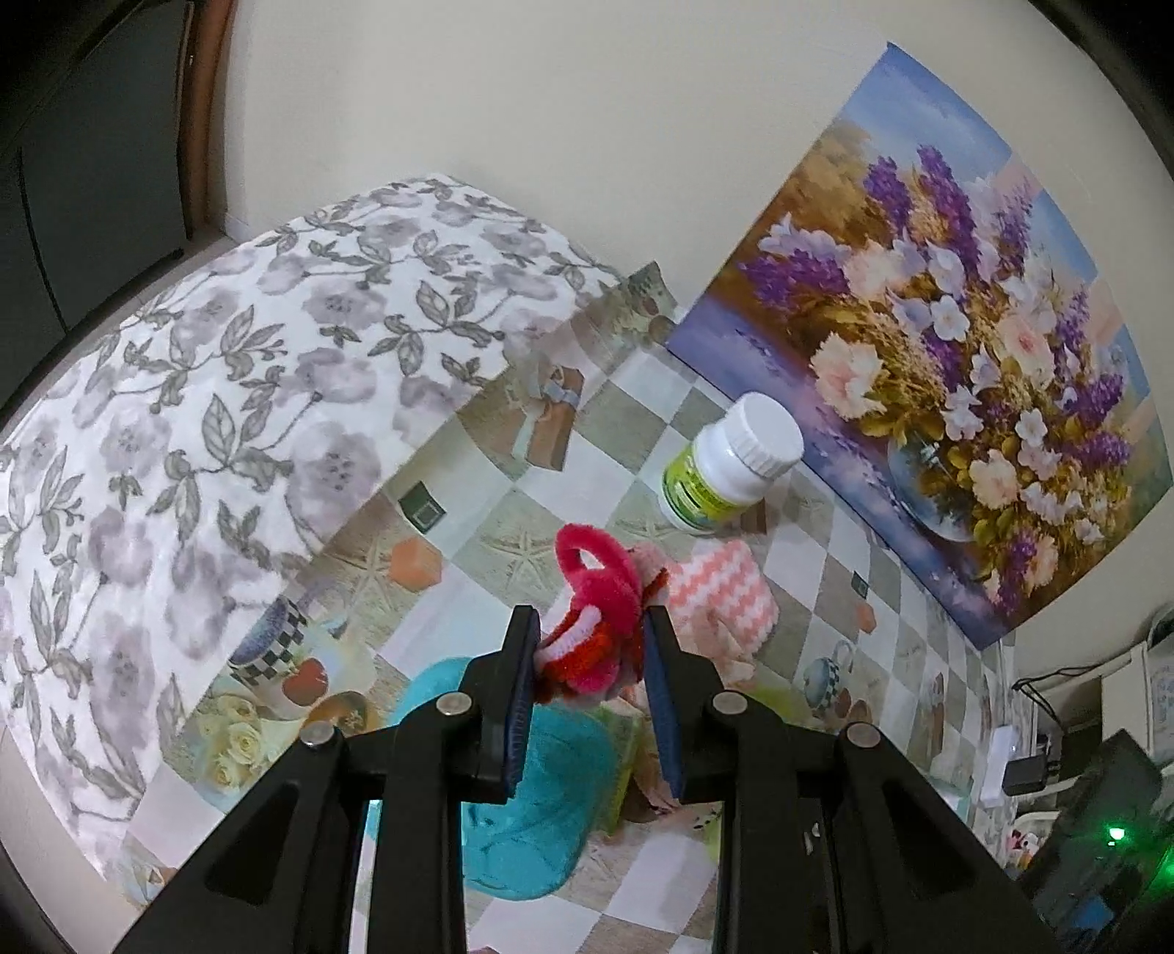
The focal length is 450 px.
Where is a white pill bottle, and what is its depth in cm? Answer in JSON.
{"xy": [743, 452], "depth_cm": 24.5}
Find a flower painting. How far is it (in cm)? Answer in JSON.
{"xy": [931, 319], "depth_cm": 28.2}
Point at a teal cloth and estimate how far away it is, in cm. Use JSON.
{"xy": [519, 849], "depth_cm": 12.0}
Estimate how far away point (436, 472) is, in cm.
25.3
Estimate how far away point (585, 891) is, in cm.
18.3
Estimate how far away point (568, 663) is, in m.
0.107
